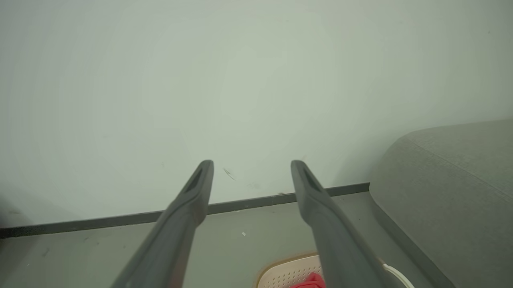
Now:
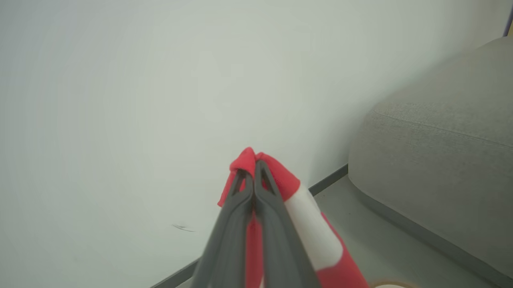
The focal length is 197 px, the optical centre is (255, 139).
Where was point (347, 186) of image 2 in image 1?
[367, 198]
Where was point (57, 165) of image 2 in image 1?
[178, 104]
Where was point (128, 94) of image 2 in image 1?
[229, 74]
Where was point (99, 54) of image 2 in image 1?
[223, 46]
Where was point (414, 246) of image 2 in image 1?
[404, 261]
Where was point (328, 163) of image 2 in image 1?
[356, 172]
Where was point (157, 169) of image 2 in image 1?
[229, 126]
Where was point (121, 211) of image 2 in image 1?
[199, 145]
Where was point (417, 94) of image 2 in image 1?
[447, 132]
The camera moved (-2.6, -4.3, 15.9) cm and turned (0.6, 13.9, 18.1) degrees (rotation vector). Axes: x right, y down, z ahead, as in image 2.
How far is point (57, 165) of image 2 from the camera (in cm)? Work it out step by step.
Same point in image 1: (178, 104)
Lens distortion: too large to triangulate
Depth by eye: about 30.3 cm
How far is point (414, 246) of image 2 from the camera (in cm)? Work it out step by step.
Same point in image 1: (404, 261)
Lens distortion: too large to triangulate
Depth by eye: about 47.1 cm
